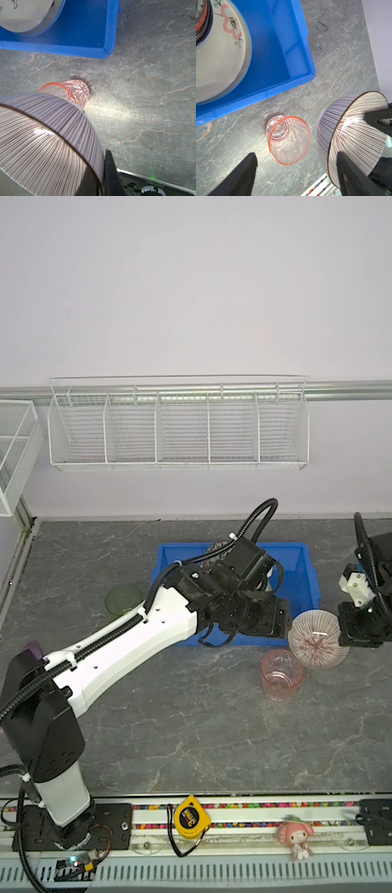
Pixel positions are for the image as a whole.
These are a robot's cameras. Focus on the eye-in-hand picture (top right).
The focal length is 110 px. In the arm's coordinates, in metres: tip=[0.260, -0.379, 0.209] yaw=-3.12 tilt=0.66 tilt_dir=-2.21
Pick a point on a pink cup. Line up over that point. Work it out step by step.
Pink cup: pixel (288, 140)
Spot straight below the gripper: (258, 122)
Error right in the image: about 0.079 m
Error up in the image: about -0.054 m
Image right, in the arm's axes = (cos(yaw), sin(yaw)) = (cos(-3.12), sin(-3.12)) = (-1.000, -0.022)
Image up, in the arm's axes = (-sin(yaw), cos(yaw)) = (0.022, -1.000)
Move = error right * image right + error up * image up = 0.079 * (-1.000, -0.022) + (-0.054) * (0.022, -1.000) = (-0.080, 0.052) m
Goal = tip + move = (0.260, -0.379) + (-0.080, 0.052) = (0.180, -0.327) m
Length of the move = sqrt((-0.080)^2 + 0.052^2) = 0.095 m
Lined up before the move (within 0.02 m)? 0.095 >= 0.02, so no
